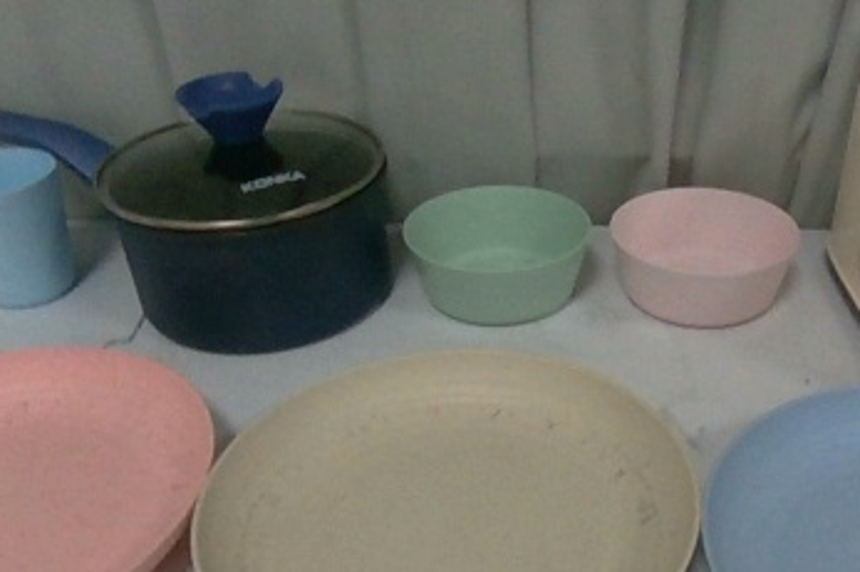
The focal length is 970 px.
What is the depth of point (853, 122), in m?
0.613
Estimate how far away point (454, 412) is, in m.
0.514
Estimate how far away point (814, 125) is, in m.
0.643
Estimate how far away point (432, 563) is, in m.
0.423
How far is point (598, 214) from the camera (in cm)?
63.5
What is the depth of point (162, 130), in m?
0.611
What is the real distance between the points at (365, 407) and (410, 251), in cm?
14.3
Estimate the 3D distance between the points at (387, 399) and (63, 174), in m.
0.271
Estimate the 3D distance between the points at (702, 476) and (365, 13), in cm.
36.4
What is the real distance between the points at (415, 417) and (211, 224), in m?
0.181
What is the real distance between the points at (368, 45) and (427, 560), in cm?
34.7
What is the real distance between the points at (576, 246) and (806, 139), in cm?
17.8
